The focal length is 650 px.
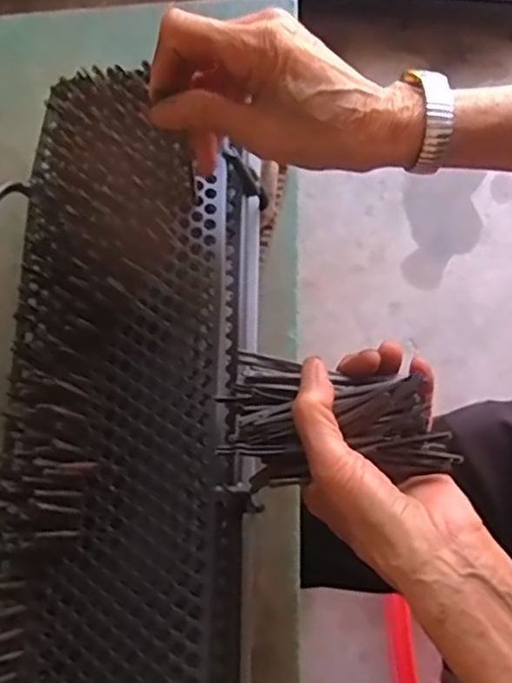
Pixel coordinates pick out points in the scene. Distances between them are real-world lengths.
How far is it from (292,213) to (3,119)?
29.1 centimetres

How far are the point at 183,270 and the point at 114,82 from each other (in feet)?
0.51

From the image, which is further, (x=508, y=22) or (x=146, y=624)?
(x=508, y=22)

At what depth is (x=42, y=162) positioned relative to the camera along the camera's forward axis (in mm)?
461

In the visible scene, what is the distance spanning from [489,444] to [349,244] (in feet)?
2.36

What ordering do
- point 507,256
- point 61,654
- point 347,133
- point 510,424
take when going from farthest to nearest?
1. point 507,256
2. point 510,424
3. point 61,654
4. point 347,133

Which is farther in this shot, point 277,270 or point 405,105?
point 277,270

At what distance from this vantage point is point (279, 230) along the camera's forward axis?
1.758ft

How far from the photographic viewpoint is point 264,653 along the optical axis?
445mm

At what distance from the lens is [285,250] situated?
0.53m

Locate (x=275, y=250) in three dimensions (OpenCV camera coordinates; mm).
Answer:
(17, -75, 533)

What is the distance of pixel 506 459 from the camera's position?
0.48 metres

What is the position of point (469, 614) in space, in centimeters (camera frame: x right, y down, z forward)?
(9.6, 12.3, 29.1)

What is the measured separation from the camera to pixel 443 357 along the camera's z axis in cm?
114.3

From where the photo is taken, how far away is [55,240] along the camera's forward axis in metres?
0.42

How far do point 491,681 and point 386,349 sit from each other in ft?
0.54

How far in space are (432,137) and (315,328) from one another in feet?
2.72

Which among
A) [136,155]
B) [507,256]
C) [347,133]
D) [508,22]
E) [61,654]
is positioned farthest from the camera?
[508,22]

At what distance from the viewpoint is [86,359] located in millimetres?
417

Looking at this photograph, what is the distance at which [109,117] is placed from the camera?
0.45 meters

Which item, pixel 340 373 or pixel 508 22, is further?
pixel 508 22

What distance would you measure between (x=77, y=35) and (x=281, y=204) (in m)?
0.27

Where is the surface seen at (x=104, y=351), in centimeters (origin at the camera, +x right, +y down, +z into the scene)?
(-9.7, 0.6, 42.3)
